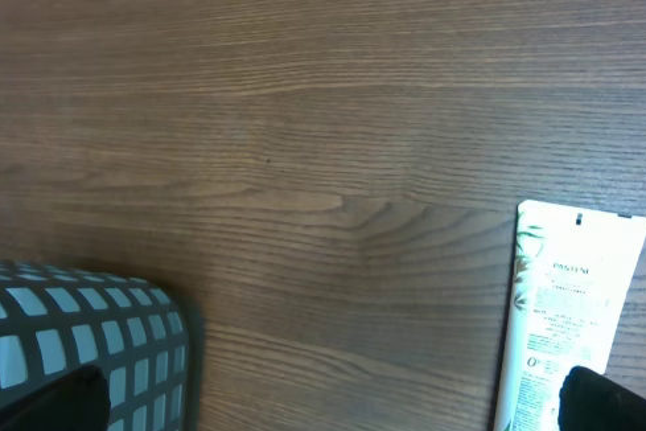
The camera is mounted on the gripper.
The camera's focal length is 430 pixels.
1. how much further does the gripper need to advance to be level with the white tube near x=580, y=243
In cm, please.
about 17.9 cm
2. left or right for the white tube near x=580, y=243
right
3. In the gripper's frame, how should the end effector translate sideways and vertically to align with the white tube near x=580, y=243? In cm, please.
right 16.6 cm, then down 5.3 cm
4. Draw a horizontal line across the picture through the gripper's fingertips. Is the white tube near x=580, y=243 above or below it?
above
